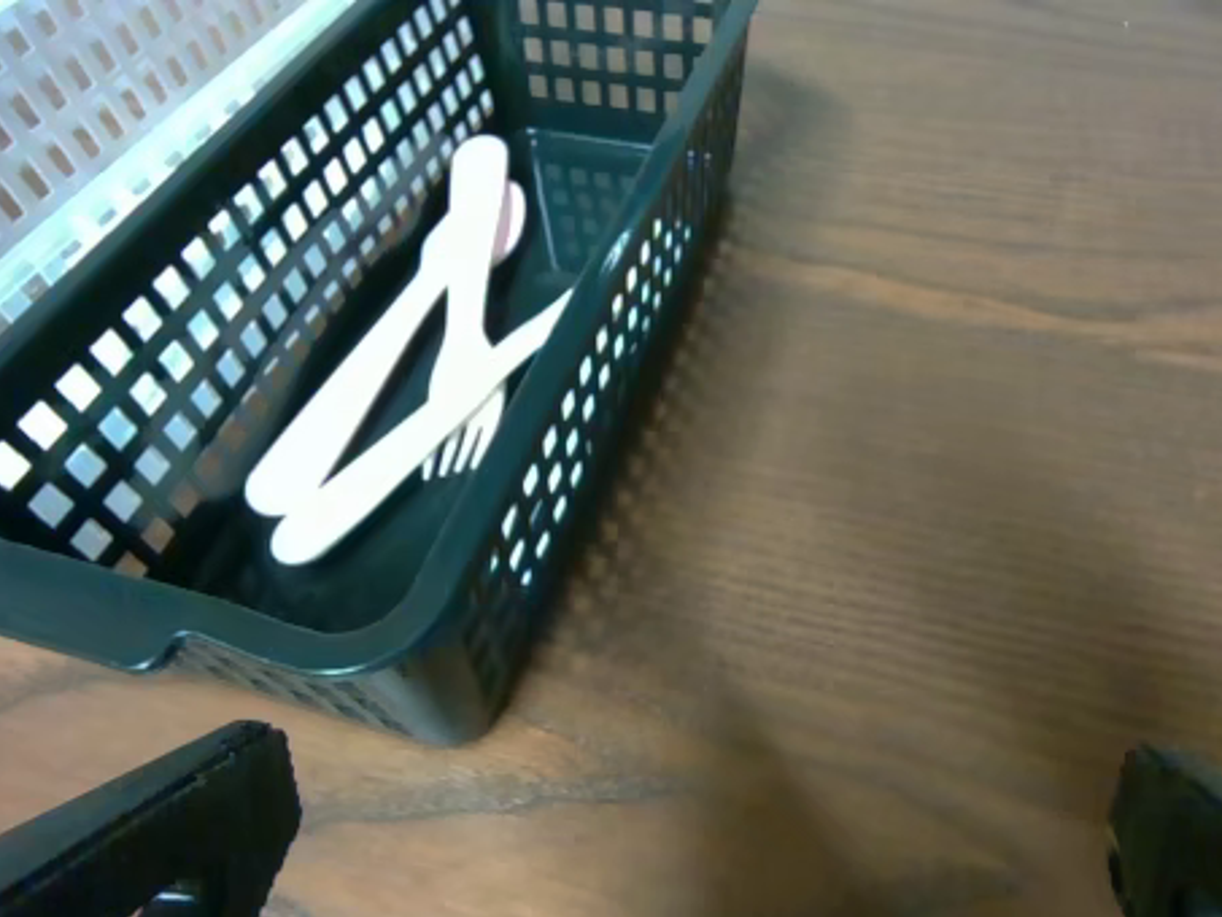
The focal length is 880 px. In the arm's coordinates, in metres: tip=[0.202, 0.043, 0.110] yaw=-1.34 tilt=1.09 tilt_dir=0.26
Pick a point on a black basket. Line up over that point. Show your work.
Black basket: pixel (52, 486)
Spot straight below the gripper: below the image
Gap right in the image ≈ -0.161 m
Gap up in the image ≈ 0.096 m
Image right, in the arm's axes = (cos(yaw), sin(yaw)) = (cos(-1.34), sin(-1.34)) = (0.229, -0.973)
Image up, in the arm's axes = (-sin(yaw), cos(yaw)) = (0.973, 0.229)
Move = gap right * image right + gap up * image up = -0.161 * (0.229, -0.973) + 0.096 * (0.973, 0.229) = (0.057, 0.179) m
Target = tip + move = (0.202, 0.043) + (0.057, 0.179) = (0.259, 0.222) m
Length of the move = sqrt(0.057^2 + 0.179^2) = 0.188 m
Lined up to begin with (within 0.02 m)? 0.188 >= 0.02, so no
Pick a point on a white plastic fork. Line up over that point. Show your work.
White plastic fork: pixel (478, 160)
Spot straight below the gripper: below the image
Gap right in the image ≈ -0.093 m
Gap up in the image ≈ 0.277 m
Image right, in the arm's axes = (cos(yaw), sin(yaw)) = (cos(-1.34), sin(-1.34)) = (0.229, -0.973)
Image up, in the arm's axes = (-sin(yaw), cos(yaw)) = (0.973, 0.229)
Move = gap right * image right + gap up * image up = -0.093 * (0.229, -0.973) + 0.277 * (0.973, 0.229) = (0.248, 0.154) m
Target = tip + move = (0.202, 0.043) + (0.248, 0.154) = (0.450, 0.197) m
Length of the move = sqrt(0.248^2 + 0.154^2) = 0.292 m
Lined up to begin with (within 0.02 m)? 0.292 >= 0.02, so no
